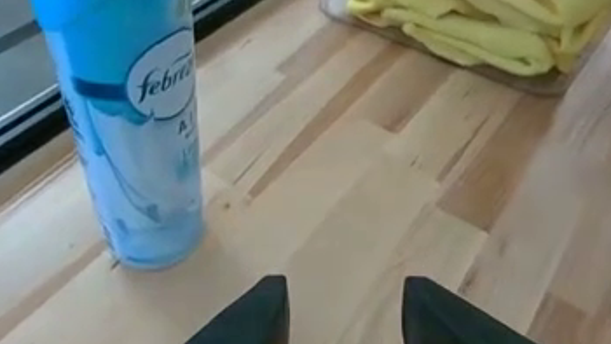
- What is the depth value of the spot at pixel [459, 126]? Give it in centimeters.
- 42.9 cm or so.
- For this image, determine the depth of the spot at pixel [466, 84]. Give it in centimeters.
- Estimated at 46.7 cm.
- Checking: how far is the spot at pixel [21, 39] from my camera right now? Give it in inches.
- It's roughly 75.1 in from the lens.
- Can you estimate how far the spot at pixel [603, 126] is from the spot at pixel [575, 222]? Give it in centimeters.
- Estimated: 11.5 cm.
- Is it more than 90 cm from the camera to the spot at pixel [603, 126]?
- No
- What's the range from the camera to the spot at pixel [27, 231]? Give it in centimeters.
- 32.9 cm.
